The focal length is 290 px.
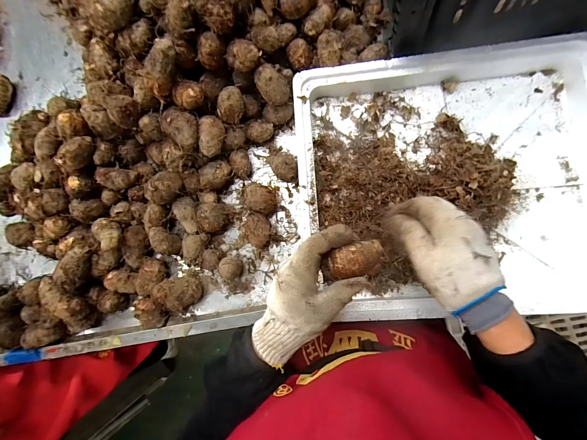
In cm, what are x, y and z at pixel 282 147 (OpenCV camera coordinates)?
(-2.0, -12.8, 50.3)

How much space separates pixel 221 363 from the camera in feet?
1.08

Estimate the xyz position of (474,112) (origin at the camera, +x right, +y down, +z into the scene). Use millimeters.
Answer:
(284, -168, 446)

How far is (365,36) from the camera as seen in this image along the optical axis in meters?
0.46

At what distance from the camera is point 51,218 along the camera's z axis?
1.542ft

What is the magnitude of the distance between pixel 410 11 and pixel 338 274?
1.120ft

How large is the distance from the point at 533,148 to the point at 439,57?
0.648 ft

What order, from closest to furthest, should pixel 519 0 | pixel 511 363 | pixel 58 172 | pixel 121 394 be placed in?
pixel 511 363 < pixel 519 0 < pixel 58 172 < pixel 121 394

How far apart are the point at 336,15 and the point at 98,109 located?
1.345ft

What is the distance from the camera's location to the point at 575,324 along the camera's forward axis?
638mm

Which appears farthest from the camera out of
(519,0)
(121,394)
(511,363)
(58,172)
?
(121,394)

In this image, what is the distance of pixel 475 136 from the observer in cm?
44.3

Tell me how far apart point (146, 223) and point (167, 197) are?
66 mm

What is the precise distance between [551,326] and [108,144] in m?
0.96

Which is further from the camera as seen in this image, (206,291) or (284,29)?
(206,291)

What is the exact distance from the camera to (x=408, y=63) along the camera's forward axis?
0.43 meters

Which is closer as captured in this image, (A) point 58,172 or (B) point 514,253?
(B) point 514,253

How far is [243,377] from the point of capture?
0.950ft

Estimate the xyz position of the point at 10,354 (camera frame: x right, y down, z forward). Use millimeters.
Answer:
(-501, 238, 506)

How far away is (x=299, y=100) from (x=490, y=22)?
0.29 m

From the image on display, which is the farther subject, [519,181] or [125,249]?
[125,249]

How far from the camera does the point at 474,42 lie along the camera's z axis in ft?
1.44
